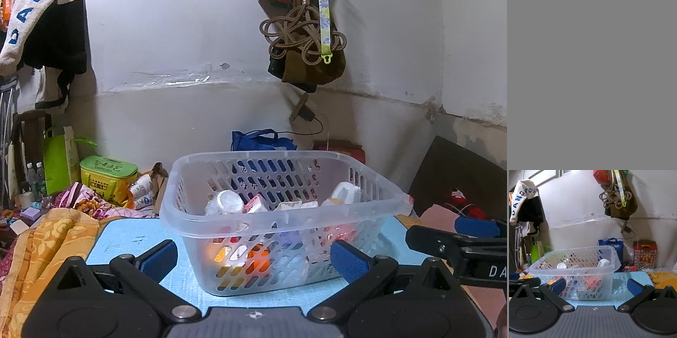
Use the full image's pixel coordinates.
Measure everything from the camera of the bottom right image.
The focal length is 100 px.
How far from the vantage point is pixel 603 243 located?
92.8 cm

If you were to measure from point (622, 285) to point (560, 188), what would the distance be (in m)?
1.18

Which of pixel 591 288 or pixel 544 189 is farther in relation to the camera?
pixel 544 189

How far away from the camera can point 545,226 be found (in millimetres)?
1117

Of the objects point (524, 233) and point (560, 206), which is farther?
point (524, 233)

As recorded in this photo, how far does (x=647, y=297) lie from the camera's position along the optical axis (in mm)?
65

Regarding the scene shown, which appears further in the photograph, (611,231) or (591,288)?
(611,231)

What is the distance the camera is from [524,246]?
50.07 inches

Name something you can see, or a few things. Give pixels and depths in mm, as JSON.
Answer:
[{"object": "red patterned box", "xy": [645, 254], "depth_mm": 876}, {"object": "royal-blue bag", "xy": [618, 246], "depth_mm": 856}]

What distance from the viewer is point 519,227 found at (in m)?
1.22

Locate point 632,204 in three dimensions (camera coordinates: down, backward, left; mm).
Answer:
(-377, -621, -299)

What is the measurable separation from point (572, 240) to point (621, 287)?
892mm

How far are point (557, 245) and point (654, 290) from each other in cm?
121.3

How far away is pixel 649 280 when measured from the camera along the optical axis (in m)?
0.31

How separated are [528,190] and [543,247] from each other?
0.82m

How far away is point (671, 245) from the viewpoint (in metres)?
0.80

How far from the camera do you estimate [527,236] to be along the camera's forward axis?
1.21m

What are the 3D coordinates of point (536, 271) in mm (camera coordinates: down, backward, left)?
(49, -235, 162)
